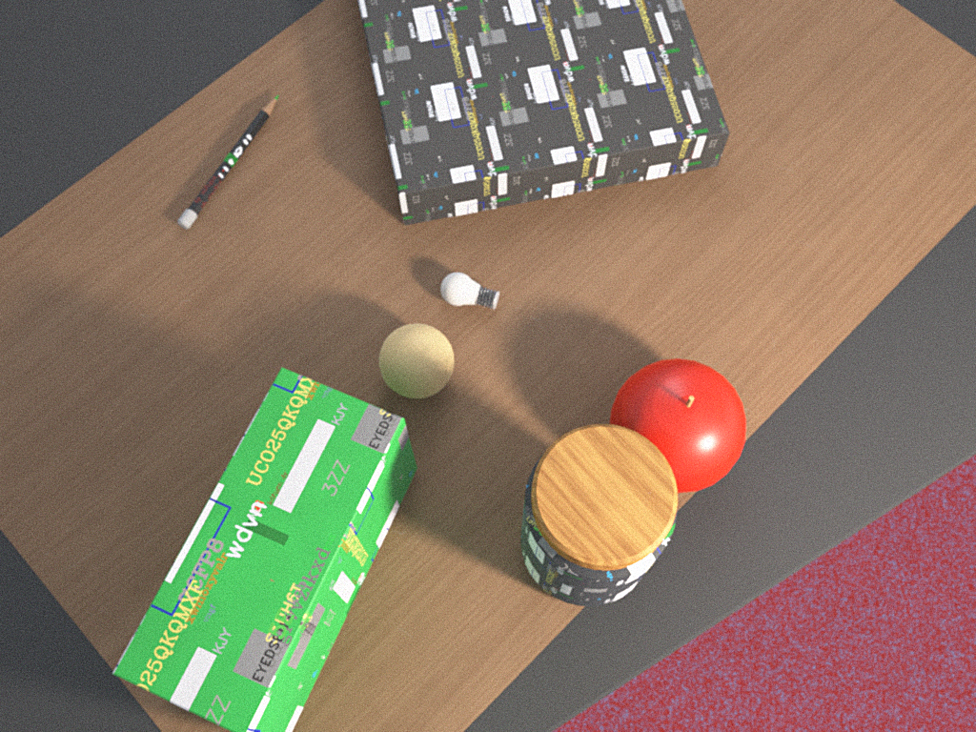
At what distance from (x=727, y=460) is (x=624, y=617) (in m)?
0.102

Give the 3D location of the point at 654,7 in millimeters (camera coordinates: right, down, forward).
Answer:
(107, -232, 638)

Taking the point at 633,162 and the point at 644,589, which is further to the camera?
the point at 633,162

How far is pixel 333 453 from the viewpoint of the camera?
473 mm

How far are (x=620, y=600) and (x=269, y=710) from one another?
0.194 m

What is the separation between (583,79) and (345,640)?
0.364 meters

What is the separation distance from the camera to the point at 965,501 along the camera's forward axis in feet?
4.812

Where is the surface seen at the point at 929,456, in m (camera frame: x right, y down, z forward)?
(0.252, 0.051, 0.564)

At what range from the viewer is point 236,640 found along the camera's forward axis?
17.36 inches

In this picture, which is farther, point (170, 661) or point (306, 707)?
point (306, 707)

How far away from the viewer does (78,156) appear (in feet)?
2.113

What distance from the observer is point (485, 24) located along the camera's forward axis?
63.4 centimetres

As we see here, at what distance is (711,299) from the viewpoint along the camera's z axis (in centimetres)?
60.1

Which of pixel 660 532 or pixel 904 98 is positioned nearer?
pixel 660 532

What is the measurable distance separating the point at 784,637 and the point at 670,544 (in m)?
0.952

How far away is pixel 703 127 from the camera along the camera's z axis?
0.603 meters

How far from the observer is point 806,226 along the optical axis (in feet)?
2.033
